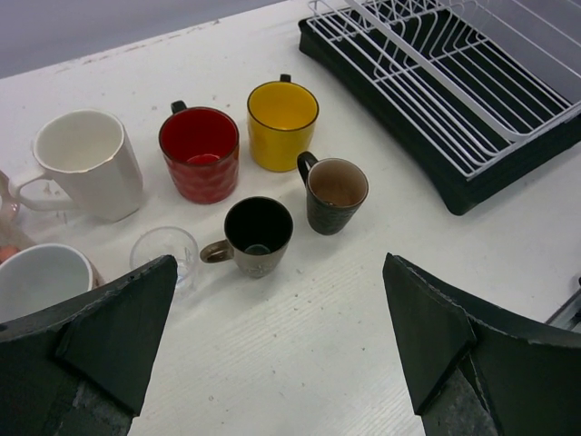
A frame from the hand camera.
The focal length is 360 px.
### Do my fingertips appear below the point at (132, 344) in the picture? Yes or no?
No.

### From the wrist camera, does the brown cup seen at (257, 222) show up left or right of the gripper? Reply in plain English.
left

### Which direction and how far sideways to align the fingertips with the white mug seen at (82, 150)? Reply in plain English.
Best guess: 0.218 m left.

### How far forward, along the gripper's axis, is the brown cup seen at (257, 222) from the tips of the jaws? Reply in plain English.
0.173 m in the pointing direction.

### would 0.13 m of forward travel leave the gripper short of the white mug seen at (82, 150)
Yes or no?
yes

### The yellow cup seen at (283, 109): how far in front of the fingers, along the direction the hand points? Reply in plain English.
Something like 0.351 m.

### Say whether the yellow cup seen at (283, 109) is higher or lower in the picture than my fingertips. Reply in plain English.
In the picture, the yellow cup seen at (283, 109) appears higher than the fingertips.

